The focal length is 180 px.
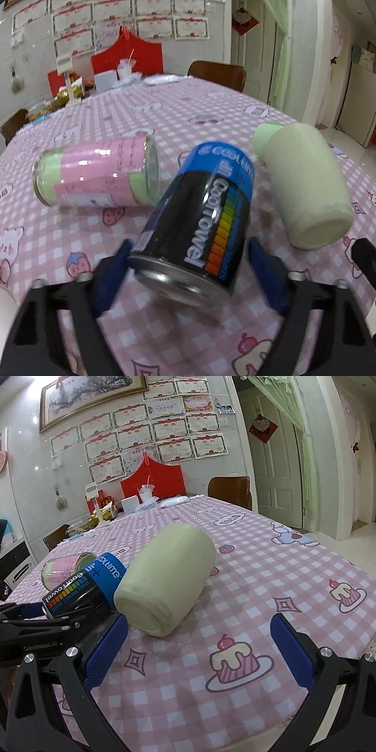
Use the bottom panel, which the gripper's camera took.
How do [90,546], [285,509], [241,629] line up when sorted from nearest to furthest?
1. [241,629]
2. [90,546]
3. [285,509]

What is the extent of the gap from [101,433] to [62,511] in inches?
26.66

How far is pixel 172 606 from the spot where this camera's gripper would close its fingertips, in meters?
0.023

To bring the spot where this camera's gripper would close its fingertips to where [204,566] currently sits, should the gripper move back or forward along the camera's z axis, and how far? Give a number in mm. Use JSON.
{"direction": "forward", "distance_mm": 46}

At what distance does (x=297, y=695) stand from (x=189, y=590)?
0.123m

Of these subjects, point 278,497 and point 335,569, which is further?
point 278,497

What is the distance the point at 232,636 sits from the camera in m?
0.145

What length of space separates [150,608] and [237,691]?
0.090 metres

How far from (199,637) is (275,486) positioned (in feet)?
7.620

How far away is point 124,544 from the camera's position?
1.463ft

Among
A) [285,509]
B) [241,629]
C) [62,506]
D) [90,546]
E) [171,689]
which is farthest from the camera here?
[285,509]

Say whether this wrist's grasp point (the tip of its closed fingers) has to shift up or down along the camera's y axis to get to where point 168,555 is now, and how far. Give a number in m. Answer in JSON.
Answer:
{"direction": "up", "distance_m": 0.045}

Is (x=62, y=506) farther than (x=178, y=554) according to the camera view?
Yes

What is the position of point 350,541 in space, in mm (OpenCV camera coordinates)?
(1861, -260, 1411)

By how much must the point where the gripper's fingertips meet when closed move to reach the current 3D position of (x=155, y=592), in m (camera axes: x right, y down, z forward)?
(-0.033, -0.016, 0.004)

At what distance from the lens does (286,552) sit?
24.2cm

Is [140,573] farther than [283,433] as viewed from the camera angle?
No

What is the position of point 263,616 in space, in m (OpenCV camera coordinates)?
(0.072, 0.051, 0.155)

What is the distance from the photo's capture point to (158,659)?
14.0 centimetres

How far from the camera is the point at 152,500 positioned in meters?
0.845

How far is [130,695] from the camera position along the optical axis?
0.111 meters

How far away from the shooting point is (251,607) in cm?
17.0

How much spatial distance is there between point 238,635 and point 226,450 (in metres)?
1.492

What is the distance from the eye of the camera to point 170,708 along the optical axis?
0.098 meters

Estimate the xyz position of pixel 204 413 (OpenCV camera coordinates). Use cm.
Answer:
(11.0, -119.6, 104.8)

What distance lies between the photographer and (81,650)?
0.071 metres

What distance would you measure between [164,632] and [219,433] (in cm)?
152.3
